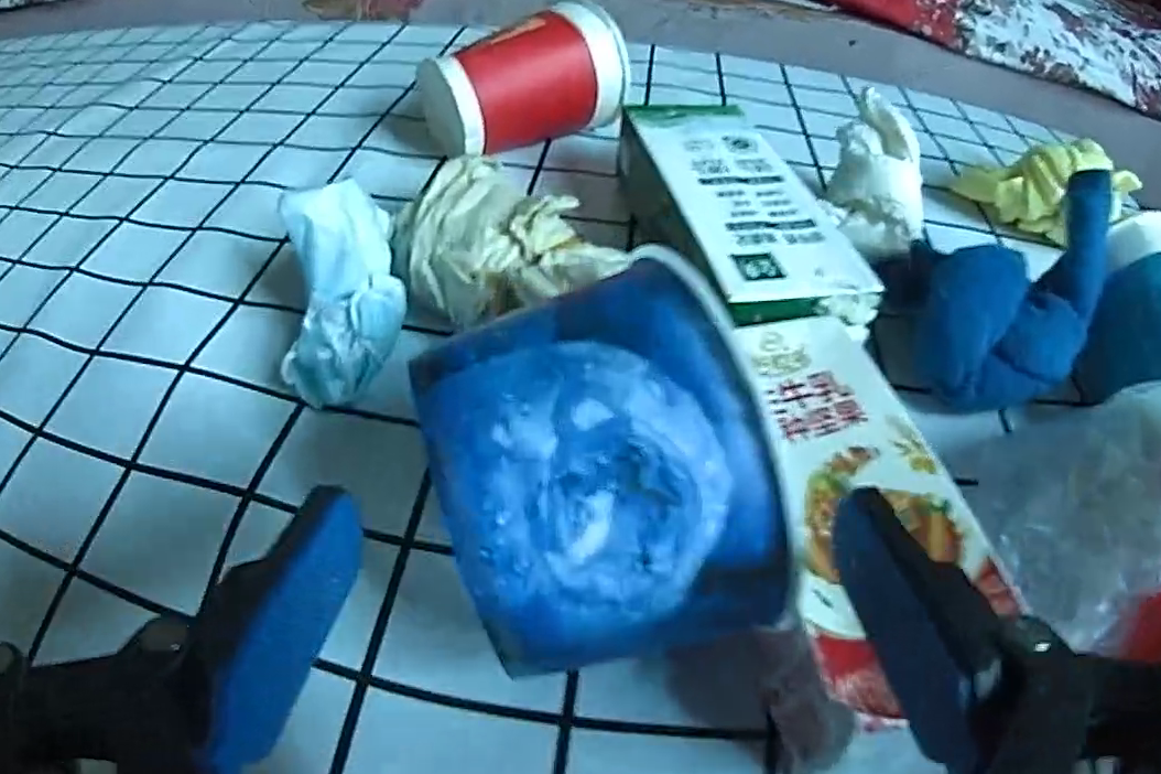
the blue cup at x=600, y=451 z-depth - 0.100m
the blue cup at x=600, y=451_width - 0.051m
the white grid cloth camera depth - 0.198m
